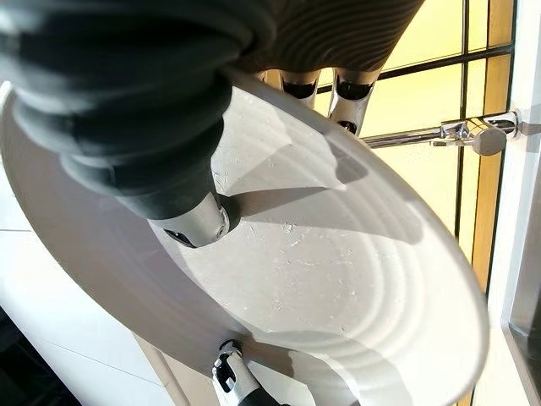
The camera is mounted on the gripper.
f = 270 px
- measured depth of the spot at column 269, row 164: 0.12 metres
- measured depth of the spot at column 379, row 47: 0.08 metres
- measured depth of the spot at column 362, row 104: 0.12 metres
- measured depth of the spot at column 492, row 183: 0.50 metres
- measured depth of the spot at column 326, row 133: 0.07 metres
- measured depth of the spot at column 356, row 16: 0.07 metres
